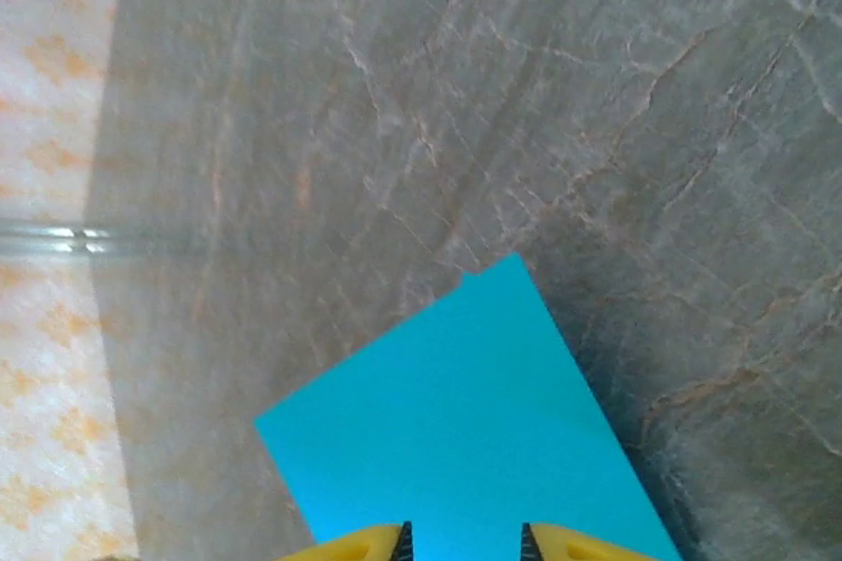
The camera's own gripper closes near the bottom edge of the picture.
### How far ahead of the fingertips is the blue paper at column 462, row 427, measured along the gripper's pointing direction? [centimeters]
Approx. 3.9 centimeters.

